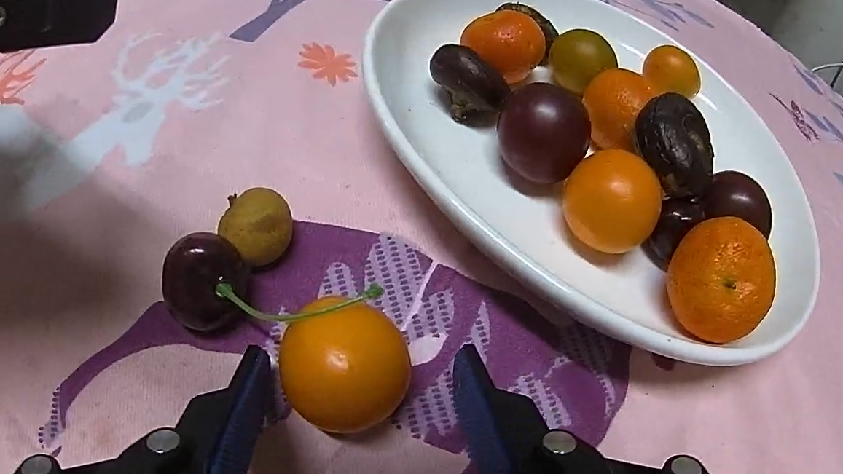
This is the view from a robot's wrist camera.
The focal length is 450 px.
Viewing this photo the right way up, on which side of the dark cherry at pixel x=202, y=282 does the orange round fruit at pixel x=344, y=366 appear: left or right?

right

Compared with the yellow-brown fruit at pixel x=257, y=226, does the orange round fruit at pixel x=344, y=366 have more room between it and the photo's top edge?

yes

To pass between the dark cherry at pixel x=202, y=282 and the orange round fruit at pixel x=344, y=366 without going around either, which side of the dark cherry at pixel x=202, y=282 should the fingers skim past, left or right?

right

